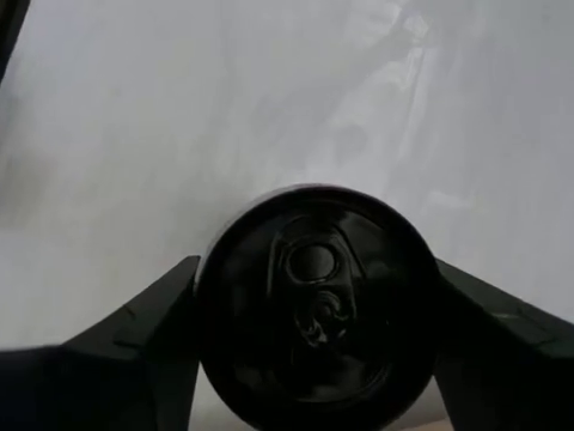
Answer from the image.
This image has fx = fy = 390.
How far away does the dark lid sit from the point where this was shot? ~8.8 centimeters
With depth held fixed, what translation aligns the gripper with the dark lid? 0.1 centimeters to the right, then 1.2 centimeters up
